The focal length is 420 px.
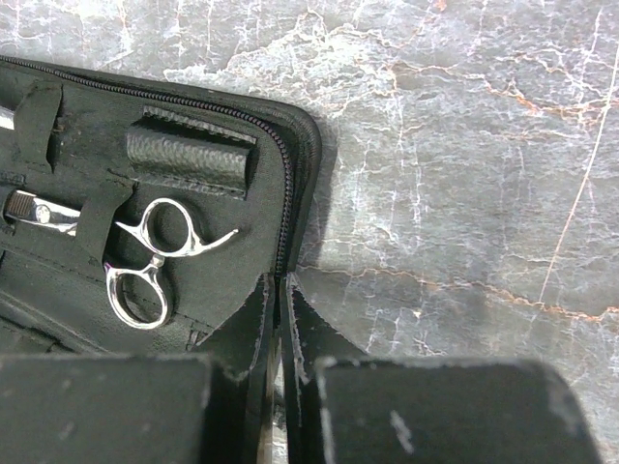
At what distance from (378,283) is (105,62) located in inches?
6.06

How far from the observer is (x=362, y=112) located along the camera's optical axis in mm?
150

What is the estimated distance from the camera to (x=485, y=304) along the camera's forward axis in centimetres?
13.9

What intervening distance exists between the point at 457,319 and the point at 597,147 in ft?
0.218

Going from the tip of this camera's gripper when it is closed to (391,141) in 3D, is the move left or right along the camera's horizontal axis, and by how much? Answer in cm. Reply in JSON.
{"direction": "right", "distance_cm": 3.9}

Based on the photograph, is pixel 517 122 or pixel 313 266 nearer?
pixel 517 122

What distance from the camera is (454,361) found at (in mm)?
35

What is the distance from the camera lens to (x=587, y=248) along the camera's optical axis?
13.1cm

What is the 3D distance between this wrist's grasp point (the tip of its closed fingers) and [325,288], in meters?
0.018

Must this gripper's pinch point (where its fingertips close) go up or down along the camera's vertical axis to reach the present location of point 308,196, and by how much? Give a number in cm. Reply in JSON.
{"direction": "up", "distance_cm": 3.0}

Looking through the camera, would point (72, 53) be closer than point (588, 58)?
No

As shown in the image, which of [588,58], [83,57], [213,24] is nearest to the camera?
[588,58]

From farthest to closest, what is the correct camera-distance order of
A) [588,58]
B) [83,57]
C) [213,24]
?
[83,57], [213,24], [588,58]

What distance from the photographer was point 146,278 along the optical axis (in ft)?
0.540

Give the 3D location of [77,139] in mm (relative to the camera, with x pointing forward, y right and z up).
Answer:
(177, -102, 41)

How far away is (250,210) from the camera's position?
155 mm

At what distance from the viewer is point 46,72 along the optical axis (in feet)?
0.583

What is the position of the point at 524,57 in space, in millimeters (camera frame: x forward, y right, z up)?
(134, 67, 54)

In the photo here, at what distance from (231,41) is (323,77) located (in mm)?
42

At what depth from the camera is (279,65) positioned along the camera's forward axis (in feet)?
0.519

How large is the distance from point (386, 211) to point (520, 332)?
57 mm

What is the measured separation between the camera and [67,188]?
182mm

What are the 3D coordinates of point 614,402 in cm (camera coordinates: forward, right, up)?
(13.0, 9.1, -5.1)

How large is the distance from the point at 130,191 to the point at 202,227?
3.7 cm

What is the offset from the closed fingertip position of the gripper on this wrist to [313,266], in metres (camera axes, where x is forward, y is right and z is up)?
(0.007, 0.012, 0.005)

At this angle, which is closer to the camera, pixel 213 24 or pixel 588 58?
pixel 588 58
